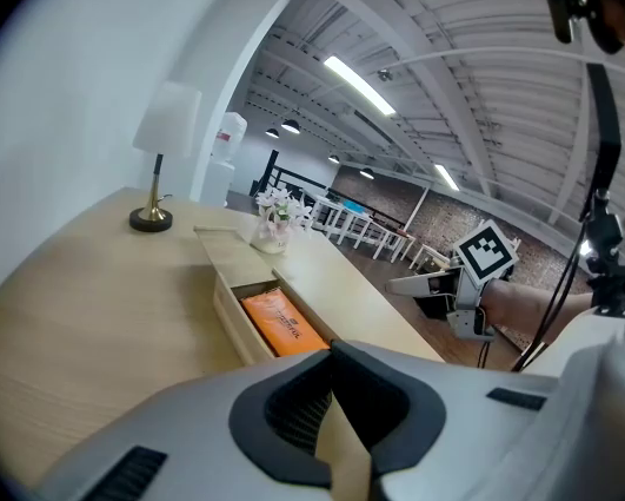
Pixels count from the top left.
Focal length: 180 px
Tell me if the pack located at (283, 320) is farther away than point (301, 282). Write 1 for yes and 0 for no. 0
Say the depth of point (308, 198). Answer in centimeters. 371.8 centimeters
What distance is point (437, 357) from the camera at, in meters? 0.390 meters
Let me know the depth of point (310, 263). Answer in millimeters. 638 millimeters
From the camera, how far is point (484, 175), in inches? 97.5 inches
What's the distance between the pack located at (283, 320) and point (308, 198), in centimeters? 367.7 centimeters
